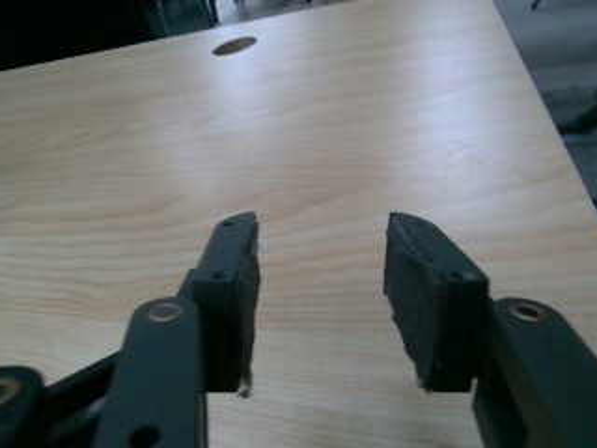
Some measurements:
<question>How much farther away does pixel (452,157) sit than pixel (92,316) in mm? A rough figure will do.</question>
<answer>29 mm.</answer>
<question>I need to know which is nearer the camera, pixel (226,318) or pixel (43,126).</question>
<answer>Pixel (226,318).</answer>
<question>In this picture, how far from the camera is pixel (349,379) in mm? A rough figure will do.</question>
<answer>135 mm.</answer>
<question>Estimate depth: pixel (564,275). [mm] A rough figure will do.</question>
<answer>147 mm.</answer>
